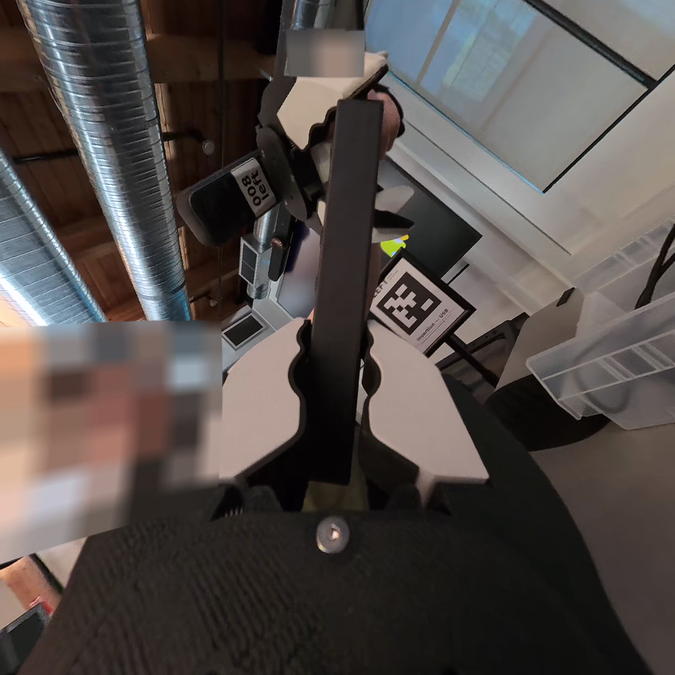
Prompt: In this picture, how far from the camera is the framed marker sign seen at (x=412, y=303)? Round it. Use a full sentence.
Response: The estimated depth of the framed marker sign seen at (x=412, y=303) from the camera is 93 cm.

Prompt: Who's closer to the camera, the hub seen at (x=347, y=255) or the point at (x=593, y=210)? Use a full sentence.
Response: From the camera's viewpoint, the closer of the hub seen at (x=347, y=255) and the point at (x=593, y=210) is the hub seen at (x=347, y=255).

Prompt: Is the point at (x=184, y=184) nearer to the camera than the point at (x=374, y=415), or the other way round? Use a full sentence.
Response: Measured from the camera, the closer of the point at (x=374, y=415) and the point at (x=184, y=184) is the point at (x=374, y=415).

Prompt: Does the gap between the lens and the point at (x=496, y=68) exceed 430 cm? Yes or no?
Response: no

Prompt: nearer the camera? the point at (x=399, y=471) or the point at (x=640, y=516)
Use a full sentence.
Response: Looking at the point at (x=399, y=471) and the point at (x=640, y=516), the camera sits closer to the point at (x=399, y=471).

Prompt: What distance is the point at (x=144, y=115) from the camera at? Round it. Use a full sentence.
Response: The distance between the lens and the point at (x=144, y=115) is 163 cm.

